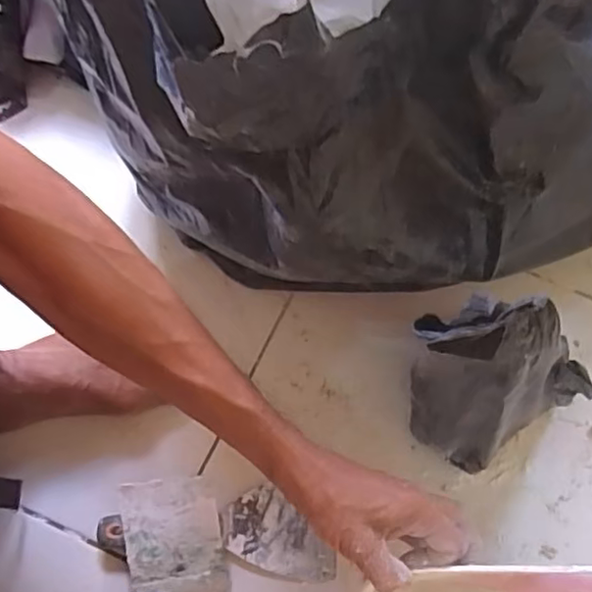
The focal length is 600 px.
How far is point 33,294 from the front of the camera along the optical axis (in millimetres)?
343

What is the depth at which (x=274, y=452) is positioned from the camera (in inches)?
14.43

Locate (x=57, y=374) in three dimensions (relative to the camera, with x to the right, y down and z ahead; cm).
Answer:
(-19.6, 7.1, 51.3)

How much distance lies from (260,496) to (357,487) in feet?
0.54

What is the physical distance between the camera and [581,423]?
52.4cm

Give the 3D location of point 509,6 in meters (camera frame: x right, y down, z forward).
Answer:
(0.114, -0.146, 0.347)

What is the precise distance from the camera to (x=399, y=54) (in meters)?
0.40

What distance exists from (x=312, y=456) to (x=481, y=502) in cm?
21.4

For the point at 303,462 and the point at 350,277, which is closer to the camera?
the point at 303,462

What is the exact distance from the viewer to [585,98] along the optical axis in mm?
420

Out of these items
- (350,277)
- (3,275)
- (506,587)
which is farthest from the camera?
(350,277)

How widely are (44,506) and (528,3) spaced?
515 millimetres

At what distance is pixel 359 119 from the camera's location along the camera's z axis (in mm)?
414

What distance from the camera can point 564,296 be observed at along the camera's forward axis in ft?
1.87

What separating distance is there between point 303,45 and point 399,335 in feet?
1.00

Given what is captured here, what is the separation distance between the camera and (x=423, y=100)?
407 mm

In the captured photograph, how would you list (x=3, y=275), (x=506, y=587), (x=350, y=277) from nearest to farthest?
1. (x=3, y=275)
2. (x=506, y=587)
3. (x=350, y=277)

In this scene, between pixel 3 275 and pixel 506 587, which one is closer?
pixel 3 275

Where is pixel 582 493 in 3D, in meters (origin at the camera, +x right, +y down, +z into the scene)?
(0.258, 0.177, 0.500)

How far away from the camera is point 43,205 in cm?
31.8

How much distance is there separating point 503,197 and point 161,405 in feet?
1.10

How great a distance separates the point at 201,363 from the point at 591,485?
37.6cm
